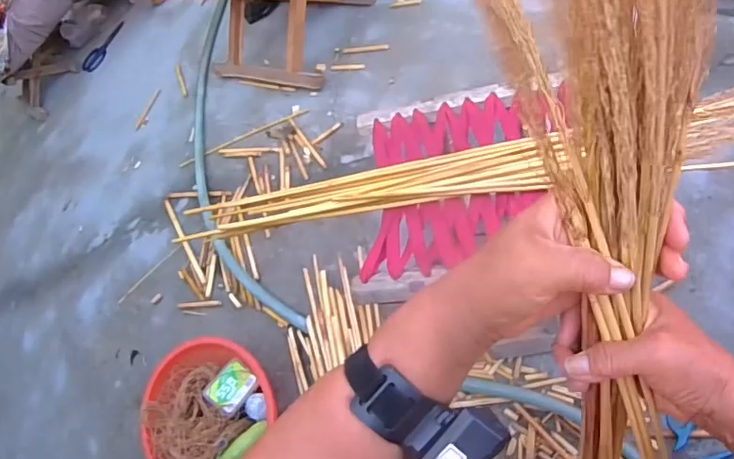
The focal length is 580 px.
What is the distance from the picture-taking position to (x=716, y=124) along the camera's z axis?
0.532 metres

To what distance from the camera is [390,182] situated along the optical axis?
68.9cm

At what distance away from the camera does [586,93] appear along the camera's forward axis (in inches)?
9.87

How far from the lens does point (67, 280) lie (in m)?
1.309

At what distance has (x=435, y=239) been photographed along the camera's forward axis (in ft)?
2.055

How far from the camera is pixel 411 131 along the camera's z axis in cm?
69.7

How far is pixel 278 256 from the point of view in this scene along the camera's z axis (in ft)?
3.462

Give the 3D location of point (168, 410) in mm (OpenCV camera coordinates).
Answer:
(-351, 314, 936)

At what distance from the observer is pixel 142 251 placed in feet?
4.050

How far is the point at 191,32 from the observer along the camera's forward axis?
155.1 cm
